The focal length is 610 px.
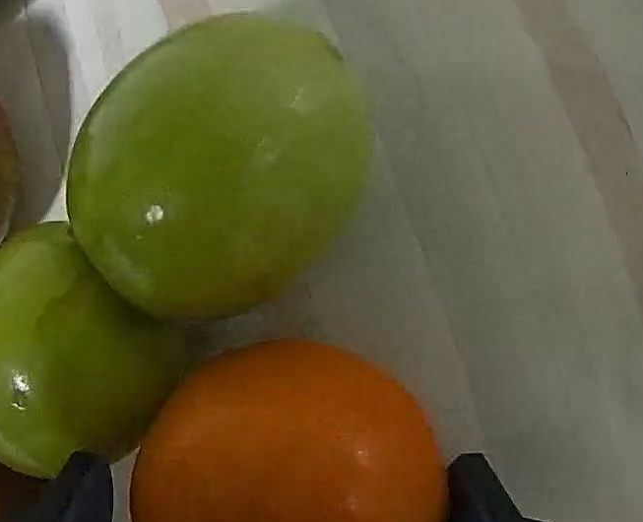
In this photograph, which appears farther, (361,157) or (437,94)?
(437,94)

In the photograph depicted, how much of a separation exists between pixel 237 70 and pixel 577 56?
75 millimetres

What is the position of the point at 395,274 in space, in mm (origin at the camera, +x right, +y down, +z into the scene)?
(16, 3, 130)

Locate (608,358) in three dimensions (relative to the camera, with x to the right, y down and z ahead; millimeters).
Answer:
(61, 19, 117)

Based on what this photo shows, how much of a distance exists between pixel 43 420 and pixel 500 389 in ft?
0.305

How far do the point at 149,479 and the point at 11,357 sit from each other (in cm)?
3.6

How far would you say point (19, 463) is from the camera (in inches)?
4.33

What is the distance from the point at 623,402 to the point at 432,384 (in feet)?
0.139

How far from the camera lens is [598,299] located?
4.64 inches

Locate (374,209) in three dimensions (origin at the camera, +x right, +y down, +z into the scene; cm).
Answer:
(1.2, -1.1, 13.2)

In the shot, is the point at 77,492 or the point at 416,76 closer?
the point at 77,492

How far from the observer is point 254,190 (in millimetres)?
92

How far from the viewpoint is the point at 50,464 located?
0.109 m

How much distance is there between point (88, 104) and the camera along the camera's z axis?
0.506 feet

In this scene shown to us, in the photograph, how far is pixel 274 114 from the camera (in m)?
0.092

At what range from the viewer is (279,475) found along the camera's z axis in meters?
0.089

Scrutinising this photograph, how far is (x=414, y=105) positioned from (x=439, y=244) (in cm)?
3.1

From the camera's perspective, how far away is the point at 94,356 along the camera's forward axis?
0.353 ft

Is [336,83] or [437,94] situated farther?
[437,94]

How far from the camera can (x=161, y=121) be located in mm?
92
